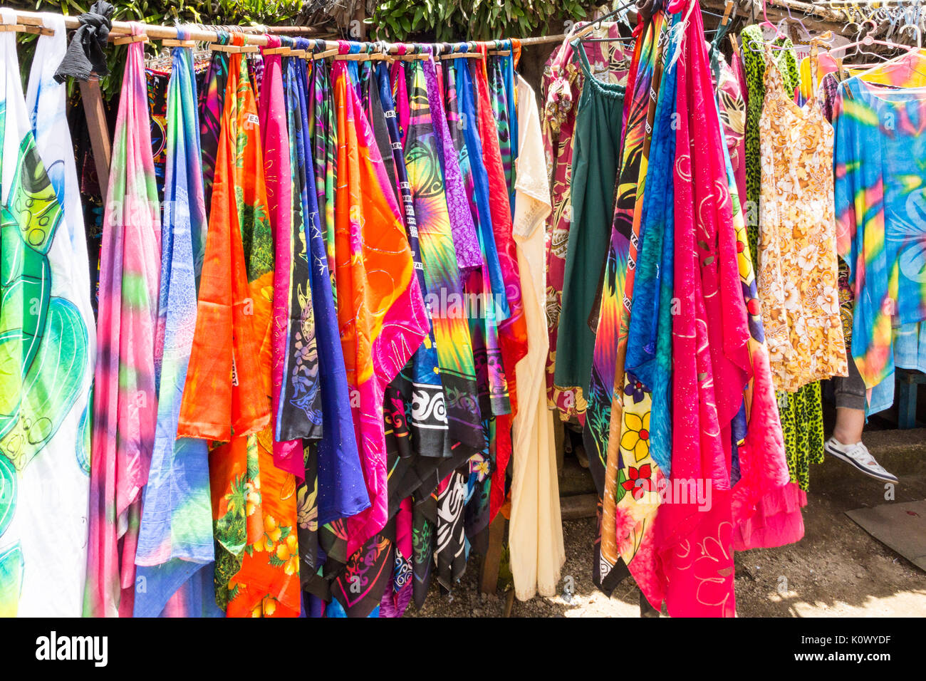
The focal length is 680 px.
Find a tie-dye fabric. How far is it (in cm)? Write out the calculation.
Position in the image: (126, 353)
Opposite edges: (112, 612), (139, 28)
Apparent size = sqrt((139 - 112)**2 + (612 - 28)**2) = 585 px
Real size ~ 120.2 cm
Depth = focal length * real size / apparent size = 680 * 120.2 / 585 = 139.7 cm
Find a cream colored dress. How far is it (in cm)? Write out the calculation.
Position in the image: (531, 380)
Opposite edges: (519, 76), (534, 591)
Apparent size = sqrt((534 - 519)**2 + (591 - 76)**2) = 515 px
Real size ~ 147.0 cm
Depth = focal length * real size / apparent size = 680 * 147.0 / 515 = 194.1 cm
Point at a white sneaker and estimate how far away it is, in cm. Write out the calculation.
Position in the image: (860, 459)
Opposite edges: (827, 440), (897, 481)
Apparent size = sqrt((897 - 827)**2 + (481 - 440)**2) = 81 px
Real size ~ 27.4 cm
Depth = focal length * real size / apparent size = 680 * 27.4 / 81 = 230.0 cm
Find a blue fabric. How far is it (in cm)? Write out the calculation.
Position in the image: (176, 316)
Opposite edges: (157, 612), (185, 52)
Apparent size = sqrt((185 - 157)**2 + (612 - 52)**2) = 561 px
Real size ~ 116.1 cm
Depth = focal length * real size / apparent size = 680 * 116.1 / 561 = 140.7 cm
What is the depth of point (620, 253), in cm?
150.9
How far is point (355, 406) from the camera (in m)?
1.58
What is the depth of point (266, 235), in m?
1.47
